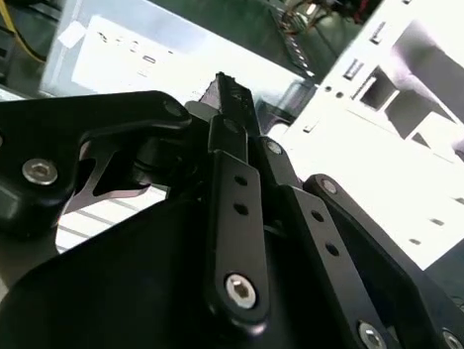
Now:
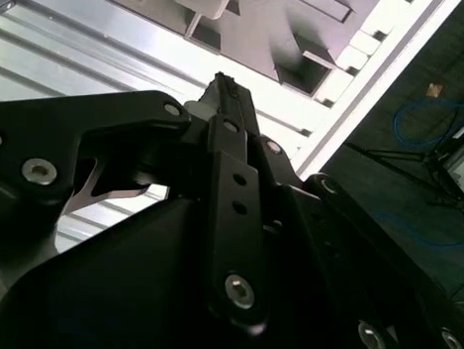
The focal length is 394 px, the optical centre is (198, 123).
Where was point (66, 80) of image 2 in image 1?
hidden
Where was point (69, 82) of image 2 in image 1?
hidden
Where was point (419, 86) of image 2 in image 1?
out of view
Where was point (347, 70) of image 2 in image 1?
out of view
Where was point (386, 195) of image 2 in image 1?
hidden
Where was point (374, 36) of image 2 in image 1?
out of view
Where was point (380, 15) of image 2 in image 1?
out of view
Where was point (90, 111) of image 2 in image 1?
on the gripper
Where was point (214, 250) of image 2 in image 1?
on the gripper
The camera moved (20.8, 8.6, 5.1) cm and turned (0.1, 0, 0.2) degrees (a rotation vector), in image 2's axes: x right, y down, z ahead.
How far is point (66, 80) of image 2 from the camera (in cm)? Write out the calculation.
Same point in image 1: hidden, so can't triangulate
Depth: about 39.2 cm
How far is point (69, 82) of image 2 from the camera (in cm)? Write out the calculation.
Same point in image 1: hidden, so can't triangulate
Depth: about 39.4 cm
